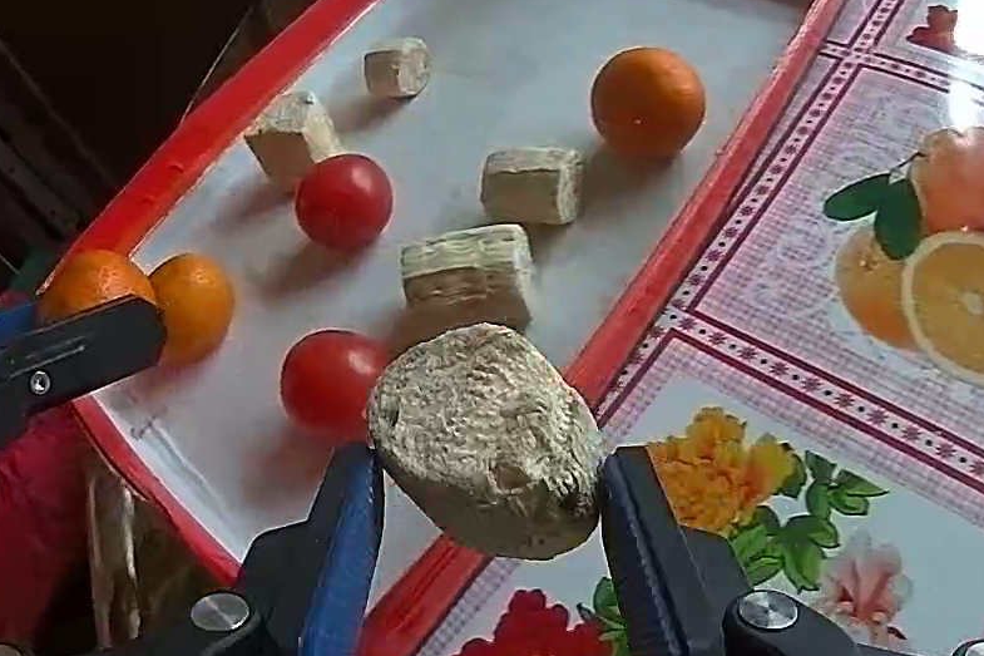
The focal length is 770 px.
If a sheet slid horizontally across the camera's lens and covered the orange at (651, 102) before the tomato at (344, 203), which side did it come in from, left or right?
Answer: right
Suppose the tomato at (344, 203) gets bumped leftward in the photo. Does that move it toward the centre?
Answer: no
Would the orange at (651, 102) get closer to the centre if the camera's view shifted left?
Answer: no
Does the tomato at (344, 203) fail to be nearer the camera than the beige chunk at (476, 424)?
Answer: yes
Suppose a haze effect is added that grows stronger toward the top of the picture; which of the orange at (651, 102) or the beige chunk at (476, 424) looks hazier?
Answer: the orange
